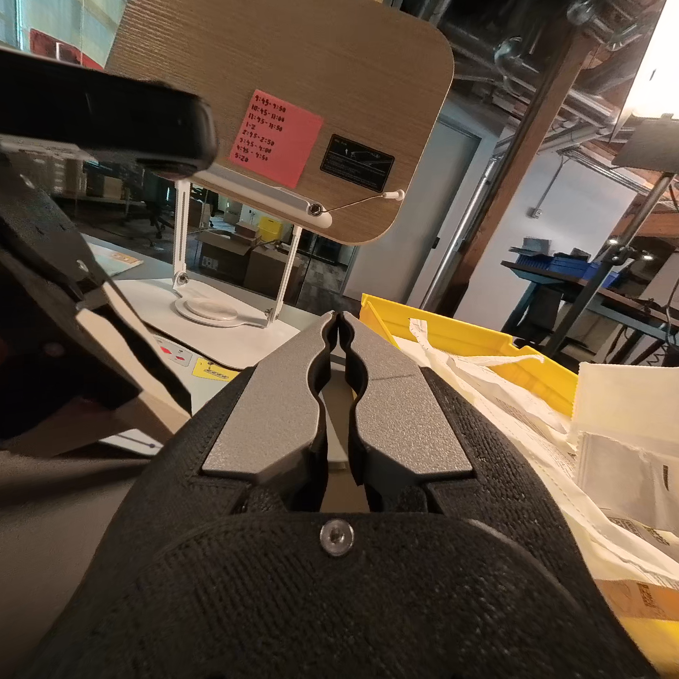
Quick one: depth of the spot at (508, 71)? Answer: ~238.3 centimeters
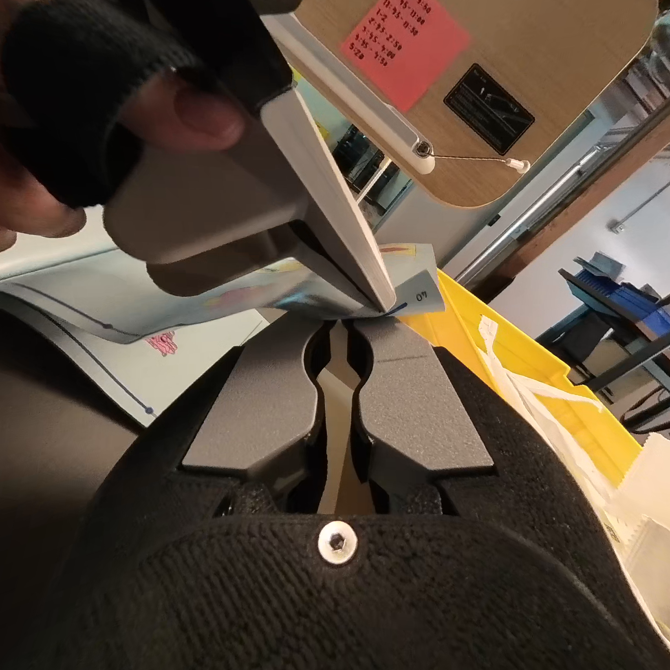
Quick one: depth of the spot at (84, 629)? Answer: ~4.5 centimeters
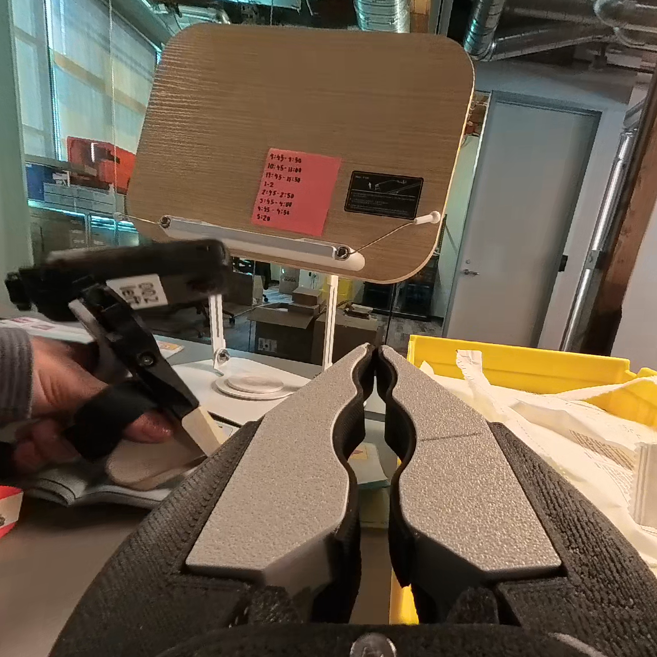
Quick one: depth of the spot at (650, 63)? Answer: ~324.4 centimeters
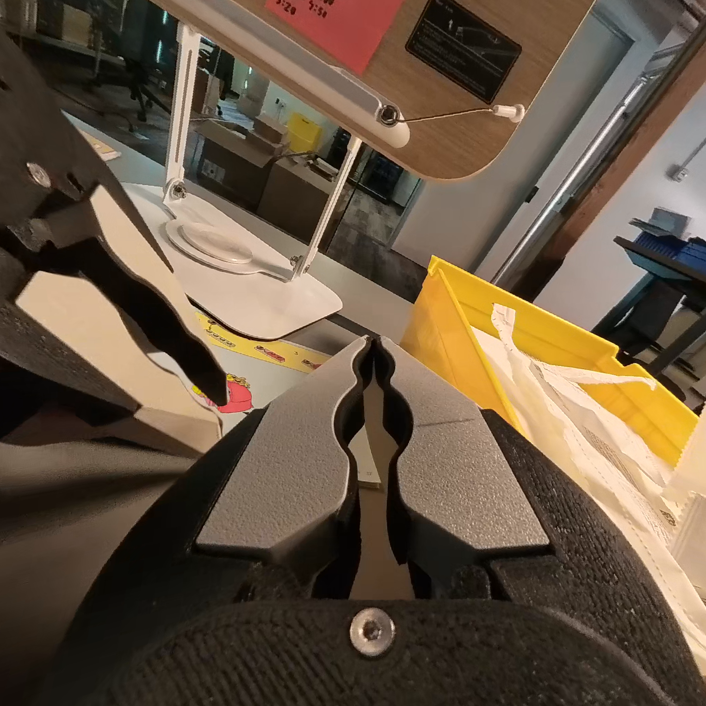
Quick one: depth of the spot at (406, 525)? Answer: ~6.9 centimeters
